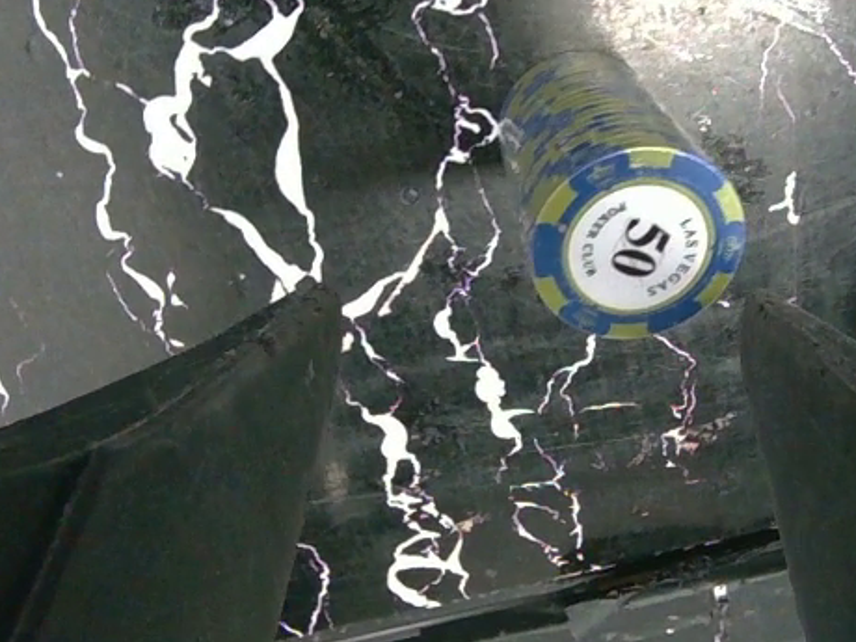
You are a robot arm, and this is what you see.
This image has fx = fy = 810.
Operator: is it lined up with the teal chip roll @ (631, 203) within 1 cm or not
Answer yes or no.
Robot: No
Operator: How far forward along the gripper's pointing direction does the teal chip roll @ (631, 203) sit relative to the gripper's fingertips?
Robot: 9 mm
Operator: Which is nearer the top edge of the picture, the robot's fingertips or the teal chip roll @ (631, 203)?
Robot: The teal chip roll @ (631, 203)
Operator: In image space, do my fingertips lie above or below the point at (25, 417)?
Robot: Above
